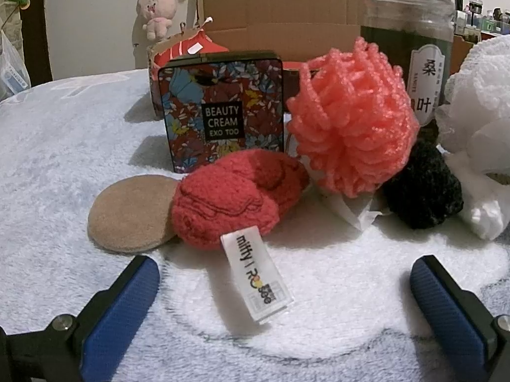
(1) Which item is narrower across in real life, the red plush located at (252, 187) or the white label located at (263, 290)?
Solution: the white label
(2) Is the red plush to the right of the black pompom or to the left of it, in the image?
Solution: left
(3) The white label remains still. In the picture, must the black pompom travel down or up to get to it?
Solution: down
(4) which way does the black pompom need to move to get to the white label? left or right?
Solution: left
